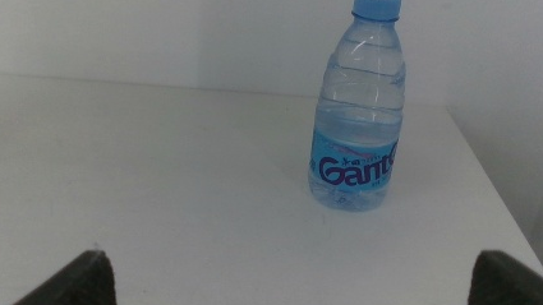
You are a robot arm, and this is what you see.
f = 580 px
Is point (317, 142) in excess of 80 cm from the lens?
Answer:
No.
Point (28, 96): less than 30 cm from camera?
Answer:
No.
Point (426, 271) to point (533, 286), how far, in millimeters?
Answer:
305 mm.
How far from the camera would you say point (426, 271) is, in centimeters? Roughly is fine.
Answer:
39 cm.
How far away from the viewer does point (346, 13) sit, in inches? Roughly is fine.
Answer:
23 in.
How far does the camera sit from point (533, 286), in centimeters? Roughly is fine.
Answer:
10 cm.
